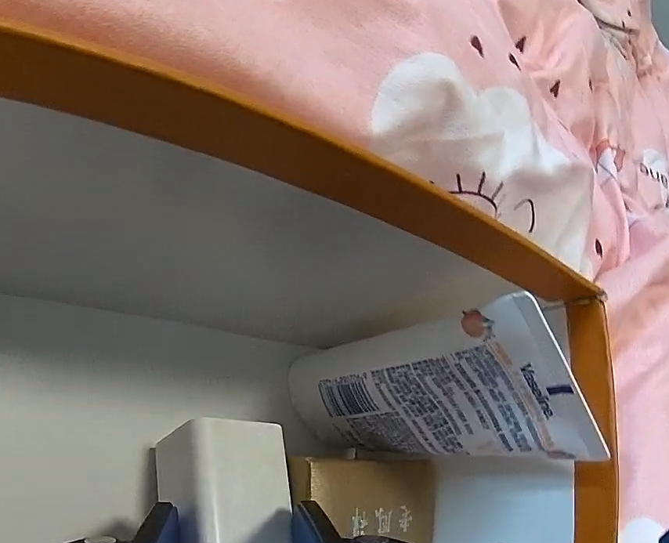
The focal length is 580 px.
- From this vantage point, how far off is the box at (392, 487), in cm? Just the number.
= 18.7
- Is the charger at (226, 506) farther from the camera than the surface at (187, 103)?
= yes
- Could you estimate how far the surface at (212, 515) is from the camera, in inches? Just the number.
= 5.5
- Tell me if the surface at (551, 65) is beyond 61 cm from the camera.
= no
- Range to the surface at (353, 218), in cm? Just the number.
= 12.6
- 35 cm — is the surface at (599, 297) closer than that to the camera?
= yes
